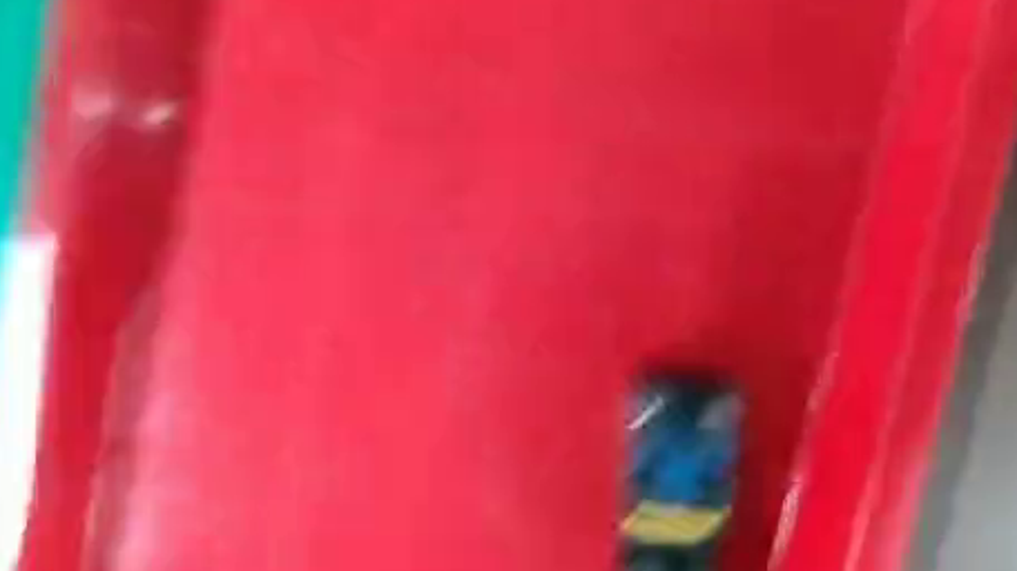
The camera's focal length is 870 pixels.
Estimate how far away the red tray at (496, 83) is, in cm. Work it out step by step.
Actual span: about 26.1 cm
Edges: (33, 201), (959, 331)
Apparent span = sqrt((959 - 33)^2 + (331 - 201)^2) = 935 px
Distance = focal length * actual span / apparent span = 870 * 26.1 / 935 = 24.3 cm
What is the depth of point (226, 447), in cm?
27.8
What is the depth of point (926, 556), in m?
0.264
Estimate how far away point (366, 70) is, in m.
0.266
